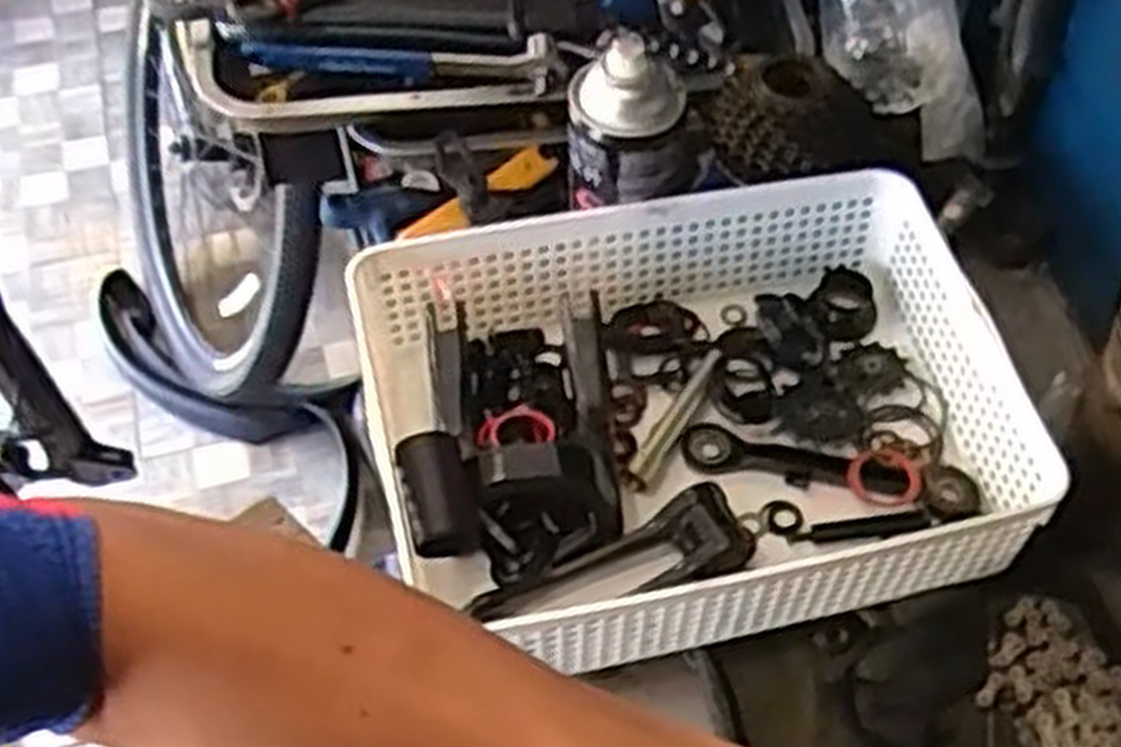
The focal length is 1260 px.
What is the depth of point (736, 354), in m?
0.639
